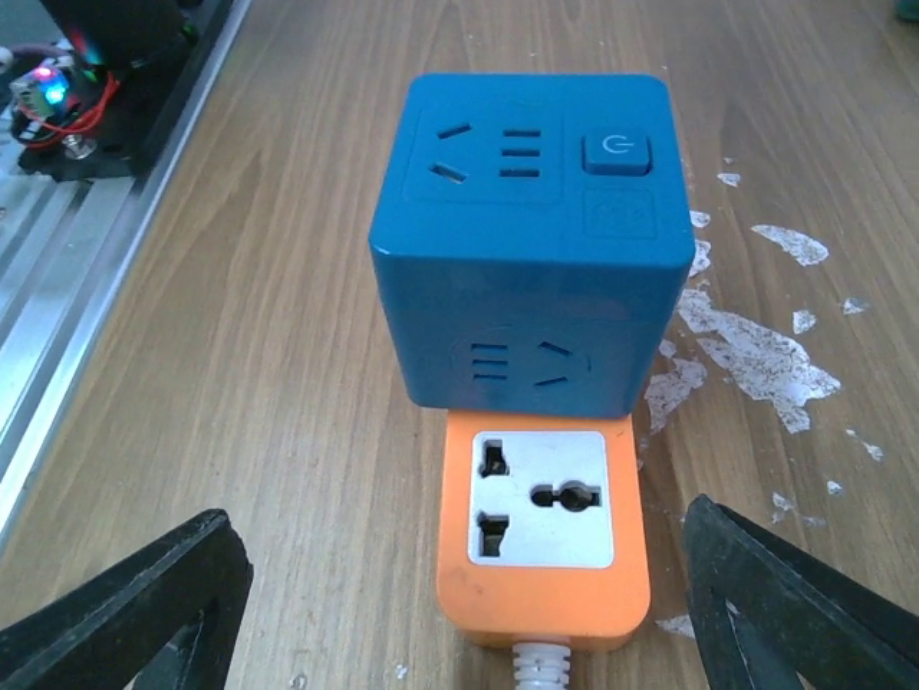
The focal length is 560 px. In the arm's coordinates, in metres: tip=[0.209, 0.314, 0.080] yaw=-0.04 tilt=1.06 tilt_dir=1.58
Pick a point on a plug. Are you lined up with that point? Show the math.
Plug: at (540, 549)
Going straight down, the gripper lands at: (480, 587)
Gap right in the image ~ 0.014 m
Gap up in the image ~ 0.008 m
Image right, in the arm's axes = (cos(yaw), sin(yaw)) = (cos(-0.04), sin(-0.04)) = (0.999, -0.040)
Image up, in the arm's axes = (-sin(yaw), cos(yaw)) = (0.040, 0.999)
Move = gap right * image right + gap up * image up = 0.014 * (0.999, -0.040) + 0.008 * (0.040, 0.999) = (0.014, 0.007) m
Goal = tip + move = (0.209, 0.314) + (0.014, 0.007) = (0.223, 0.321) m
Length of the move = sqrt(0.014**2 + 0.007**2) = 0.016 m
Lined up (within 0.02 m)? 0.016 < 0.02, so yes
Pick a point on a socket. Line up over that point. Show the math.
Socket: at (540, 513)
Going straight down, the gripper lands at: (480, 587)
Gap right in the image ~ 0.014 m
Gap up in the image ~ 0.016 m
Image right, in the arm's axes = (cos(yaw), sin(yaw)) = (cos(-0.04), sin(-0.04)) = (0.999, -0.040)
Image up, in the arm's axes = (-sin(yaw), cos(yaw)) = (0.040, 0.999)
Move = gap right * image right + gap up * image up = 0.014 * (0.999, -0.040) + 0.016 * (0.040, 0.999) = (0.015, 0.015) m
Goal = tip + move = (0.209, 0.314) + (0.015, 0.015) = (0.224, 0.329) m
Length of the move = sqrt(0.015**2 + 0.015**2) = 0.021 m
Lined up before the move (within 0.02 m)? 0.021 >= 0.02, so no
